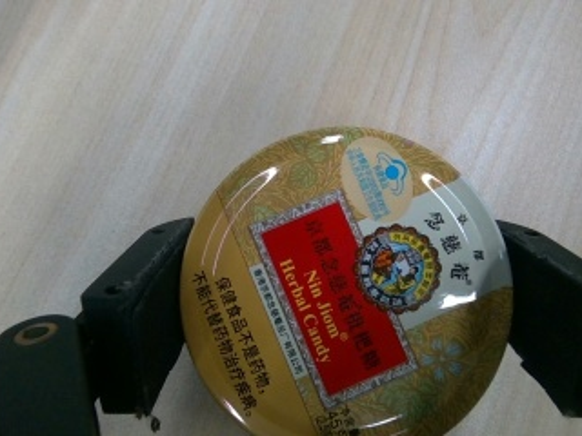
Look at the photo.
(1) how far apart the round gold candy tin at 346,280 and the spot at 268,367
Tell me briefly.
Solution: Roughly 2.2cm.
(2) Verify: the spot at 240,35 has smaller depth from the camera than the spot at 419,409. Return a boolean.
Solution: false
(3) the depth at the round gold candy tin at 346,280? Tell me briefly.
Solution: Approximately 7.5cm.
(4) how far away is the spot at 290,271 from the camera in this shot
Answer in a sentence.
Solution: It's roughly 7.5cm from the lens.
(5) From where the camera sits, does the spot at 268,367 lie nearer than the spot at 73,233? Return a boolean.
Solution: true
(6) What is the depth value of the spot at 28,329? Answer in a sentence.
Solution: The spot at 28,329 sits about 6.5cm away.
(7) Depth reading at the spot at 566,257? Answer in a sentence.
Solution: The depth is 7.4cm.
